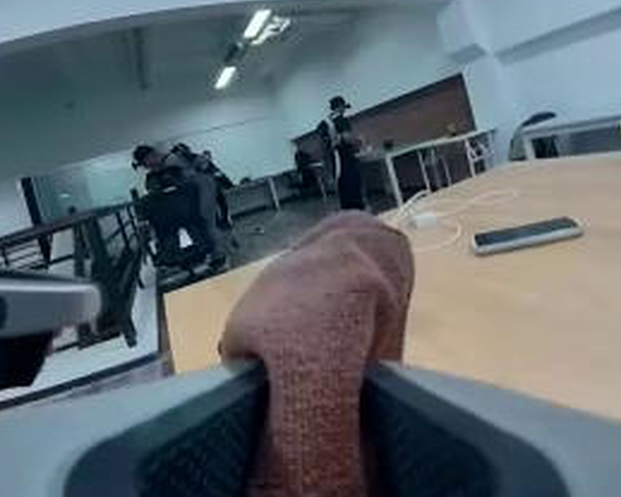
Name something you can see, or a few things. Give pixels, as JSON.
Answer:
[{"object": "cloth", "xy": [308, 452]}]

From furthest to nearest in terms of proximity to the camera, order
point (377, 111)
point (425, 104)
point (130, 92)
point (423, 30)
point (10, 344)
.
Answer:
1. point (130, 92)
2. point (377, 111)
3. point (425, 104)
4. point (423, 30)
5. point (10, 344)

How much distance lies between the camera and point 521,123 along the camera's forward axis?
3.066 meters

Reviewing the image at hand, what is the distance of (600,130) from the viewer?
2.403m

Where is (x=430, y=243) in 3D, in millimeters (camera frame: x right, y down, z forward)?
(218, -5, 642)

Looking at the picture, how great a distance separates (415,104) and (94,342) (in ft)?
13.677

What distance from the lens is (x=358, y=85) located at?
5014 mm

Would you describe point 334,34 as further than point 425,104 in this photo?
Yes

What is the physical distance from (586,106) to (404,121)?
237.5cm

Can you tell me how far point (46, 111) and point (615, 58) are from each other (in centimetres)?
753.8

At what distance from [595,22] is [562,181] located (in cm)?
262.5

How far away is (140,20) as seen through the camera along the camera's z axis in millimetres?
1922

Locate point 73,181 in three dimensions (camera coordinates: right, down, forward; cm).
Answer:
(-427.8, -106.6, 580.7)

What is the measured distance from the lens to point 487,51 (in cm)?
293.9

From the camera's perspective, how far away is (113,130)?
5.590 meters

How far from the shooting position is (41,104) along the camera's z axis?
499.3cm

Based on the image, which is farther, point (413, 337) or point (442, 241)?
point (442, 241)

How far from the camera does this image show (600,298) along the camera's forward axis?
1.013ft
